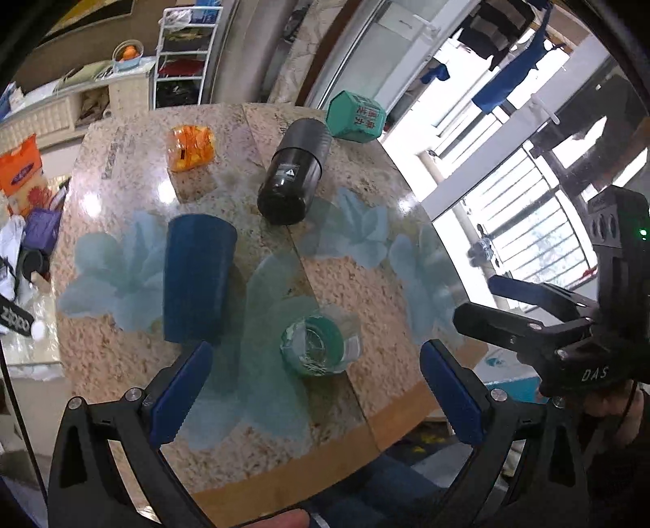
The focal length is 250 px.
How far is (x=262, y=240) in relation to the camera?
0.991 ft

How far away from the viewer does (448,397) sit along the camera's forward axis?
0.08m

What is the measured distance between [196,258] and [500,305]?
92.25 inches

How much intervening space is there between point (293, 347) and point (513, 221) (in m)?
2.47

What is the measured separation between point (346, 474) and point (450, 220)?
228.5cm

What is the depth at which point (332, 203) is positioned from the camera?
379 mm

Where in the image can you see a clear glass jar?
[321, 345]

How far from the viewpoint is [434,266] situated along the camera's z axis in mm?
424

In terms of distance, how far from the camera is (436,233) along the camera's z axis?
473 mm

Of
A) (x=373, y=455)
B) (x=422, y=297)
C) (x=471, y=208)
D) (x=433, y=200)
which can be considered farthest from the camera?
(x=471, y=208)

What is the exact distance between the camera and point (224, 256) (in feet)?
0.70

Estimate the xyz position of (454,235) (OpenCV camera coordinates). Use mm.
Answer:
(1192, -307, 1966)

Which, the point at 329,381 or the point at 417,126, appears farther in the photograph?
the point at 417,126

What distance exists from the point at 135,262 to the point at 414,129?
242.4 cm

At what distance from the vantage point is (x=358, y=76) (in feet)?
4.13

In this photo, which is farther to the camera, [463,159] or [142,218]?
[463,159]

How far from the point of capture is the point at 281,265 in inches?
11.76

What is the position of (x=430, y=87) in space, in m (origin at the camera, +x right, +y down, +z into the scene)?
(0.774, -1.274, 1.270)
